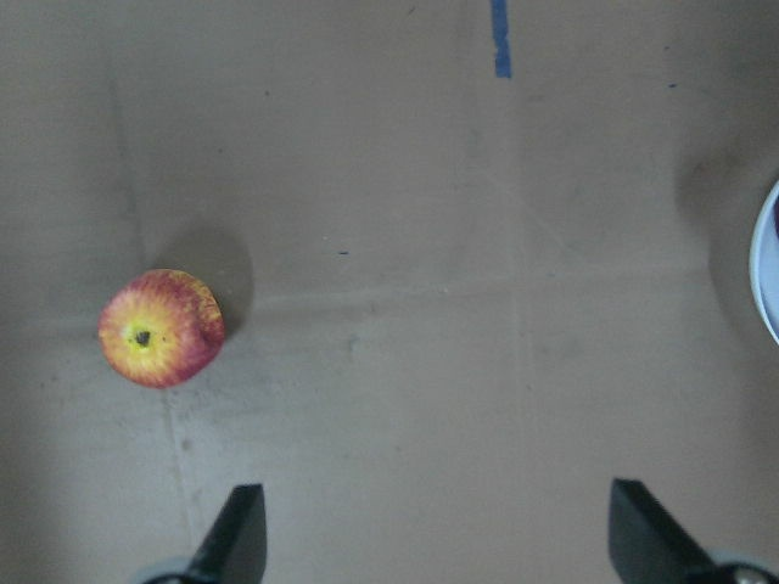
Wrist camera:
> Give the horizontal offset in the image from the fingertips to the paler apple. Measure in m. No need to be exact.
left: 0.14
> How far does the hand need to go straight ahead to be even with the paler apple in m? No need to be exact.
0.16
